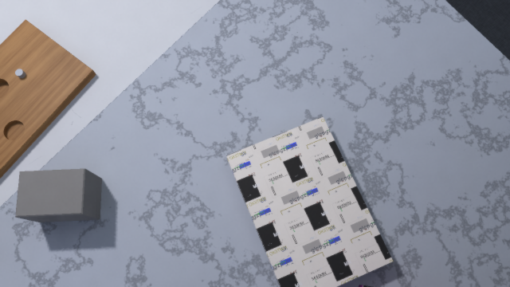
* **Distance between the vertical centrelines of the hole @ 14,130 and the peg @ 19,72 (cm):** 7
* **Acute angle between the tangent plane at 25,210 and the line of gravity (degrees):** 90
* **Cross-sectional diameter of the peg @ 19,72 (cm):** 1
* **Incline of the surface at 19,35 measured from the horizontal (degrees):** 0
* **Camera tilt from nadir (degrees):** 16
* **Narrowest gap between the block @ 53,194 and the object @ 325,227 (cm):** 15
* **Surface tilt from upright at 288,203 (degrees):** 90
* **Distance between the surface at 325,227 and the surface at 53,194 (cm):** 29
